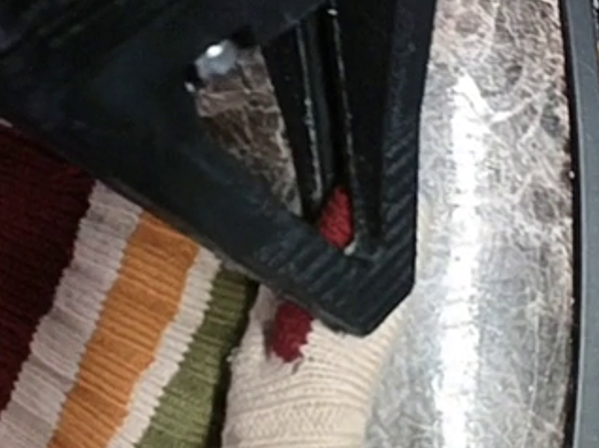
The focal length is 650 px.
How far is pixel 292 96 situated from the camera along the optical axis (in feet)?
0.347

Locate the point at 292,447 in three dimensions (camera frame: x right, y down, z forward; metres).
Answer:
(-0.001, 0.037, 0.103)

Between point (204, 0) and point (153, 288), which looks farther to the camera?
point (153, 288)

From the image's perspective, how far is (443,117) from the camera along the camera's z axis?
5.98 inches

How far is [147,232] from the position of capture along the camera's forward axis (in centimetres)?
13.0

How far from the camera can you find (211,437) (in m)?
0.118

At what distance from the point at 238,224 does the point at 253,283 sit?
4.8 cm

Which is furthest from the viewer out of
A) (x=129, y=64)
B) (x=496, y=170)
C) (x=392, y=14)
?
(x=496, y=170)

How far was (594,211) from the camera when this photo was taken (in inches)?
5.87

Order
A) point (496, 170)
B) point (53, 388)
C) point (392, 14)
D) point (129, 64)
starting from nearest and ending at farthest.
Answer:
point (129, 64)
point (392, 14)
point (53, 388)
point (496, 170)

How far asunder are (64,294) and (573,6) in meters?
0.148

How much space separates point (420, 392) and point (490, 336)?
0.067 ft

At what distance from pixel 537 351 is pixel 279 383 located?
0.068 meters

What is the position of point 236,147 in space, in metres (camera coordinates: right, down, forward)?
(-0.014, -0.018, 0.147)

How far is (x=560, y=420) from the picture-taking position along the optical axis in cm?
13.9

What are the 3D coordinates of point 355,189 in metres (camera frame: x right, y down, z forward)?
(0.009, -0.006, 0.104)

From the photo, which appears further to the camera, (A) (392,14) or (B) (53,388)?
(B) (53,388)

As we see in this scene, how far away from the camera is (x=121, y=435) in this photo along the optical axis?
118mm

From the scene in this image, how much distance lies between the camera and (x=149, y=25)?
2.32 inches

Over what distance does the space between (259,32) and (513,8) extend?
4.55 inches

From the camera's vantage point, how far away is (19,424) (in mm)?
121

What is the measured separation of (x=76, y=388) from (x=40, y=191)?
4.4 cm

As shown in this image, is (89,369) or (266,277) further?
(89,369)
